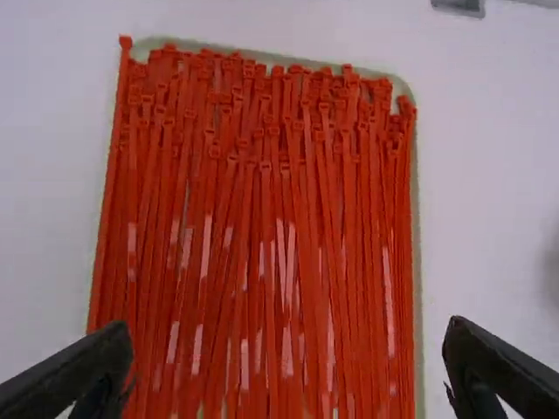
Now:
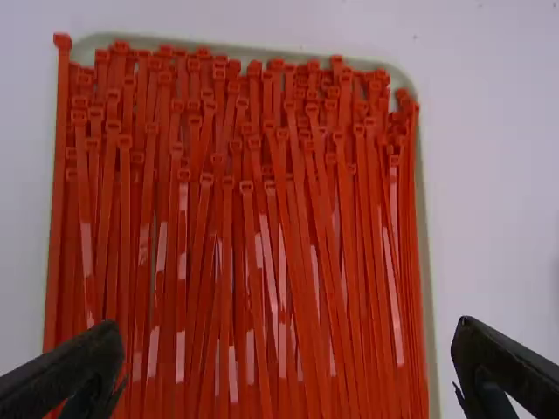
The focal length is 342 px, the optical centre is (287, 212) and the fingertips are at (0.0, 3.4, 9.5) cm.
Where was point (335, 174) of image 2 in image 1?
[341, 162]
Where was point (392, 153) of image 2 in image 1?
[391, 148]
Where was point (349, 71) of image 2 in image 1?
[357, 77]
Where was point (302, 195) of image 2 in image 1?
[312, 178]
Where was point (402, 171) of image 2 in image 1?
[399, 163]
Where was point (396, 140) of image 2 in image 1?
[395, 137]
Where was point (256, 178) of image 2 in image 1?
[274, 160]
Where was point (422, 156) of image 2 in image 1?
[417, 153]
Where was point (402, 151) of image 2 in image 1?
[400, 146]
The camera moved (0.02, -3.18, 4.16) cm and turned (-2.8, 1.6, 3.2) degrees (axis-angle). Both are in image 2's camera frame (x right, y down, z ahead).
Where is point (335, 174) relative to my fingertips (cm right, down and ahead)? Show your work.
In image 1: (341, 162)
Lens distortion: small
With the camera's turn undone = (341, 162) rotated by (2.8, -1.6, -3.2) degrees = (328, 142)
Disparity in y = 142 - 174 = -32 px
Pixels from centre = 142 - 212 = -70 px
Depth = (focal length × move down - pixels from centre × move ahead) / disparity = (342 × (-3.18) - (-70) × 4.16) / (-32) = (-1087.56 - (-291.2)) / (-32) = -796.36 / (-32) = 24.9 cm
Right of the camera = (x - centre x) × depth / focal length = (335 - 287) × 24.9 / 342 = 3.5 cm
Down from the camera = (y - centre y) × depth / focal length = (174 - 212) × 24.9 / 342 = -2.8 cm
From the fingertips = (right, down, depth) - fingertips = (3.5, -2.8, 24.9) - (0.0, 3.4, 9.5) = (3.5, -6.2, 15.4) cm
Would closing now pinch that exact spot? no
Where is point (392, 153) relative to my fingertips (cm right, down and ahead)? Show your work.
In image 1: (391, 148)
Lens distortion: small
With the camera's turn undone = (391, 148) rotated by (2.8, -1.6, -3.2) degrees = (378, 126)
Disparity in y = 126 - 153 = -27 px
Pixels from centre = 126 - 212 = -86 px
Depth = (focal length × move down - pixels from centre × move ahead) / disparity = (342 × (-3.18) - (-86) × 4.16) / (-27) = (-1087.56 - (-357.76)) / (-27) = -729.8 / (-27) = 27.0 cm
Right of the camera = (x - centre x) × depth / focal length = (392 - 287) × 27.0 / 342 = 8.3 cm
Down from the camera = (y - centre y) × depth / focal length = (153 - 212) × 27.0 / 342 = -4.7 cm
From the fingertips = (right, down, depth) - fingertips = (8.3, -4.7, 27.0) - (0.0, 3.4, 9.5) = (8.3, -8.1, 17.5) cm
Would closing now pinch that exact spot? no
